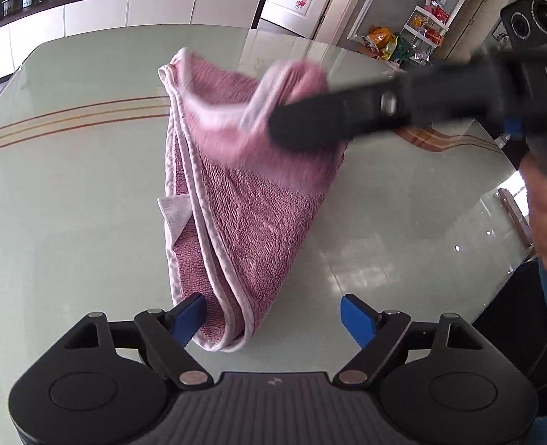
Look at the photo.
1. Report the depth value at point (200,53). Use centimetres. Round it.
Somewhere near 40 centimetres.
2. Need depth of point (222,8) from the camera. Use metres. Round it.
I'd estimate 1.21 metres.
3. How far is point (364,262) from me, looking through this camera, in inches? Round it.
Maybe 10 inches.
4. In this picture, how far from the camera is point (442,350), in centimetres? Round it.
Looks like 6 centimetres.
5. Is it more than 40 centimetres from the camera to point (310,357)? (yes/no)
no
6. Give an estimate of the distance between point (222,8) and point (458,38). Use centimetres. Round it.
Roughly 307 centimetres.
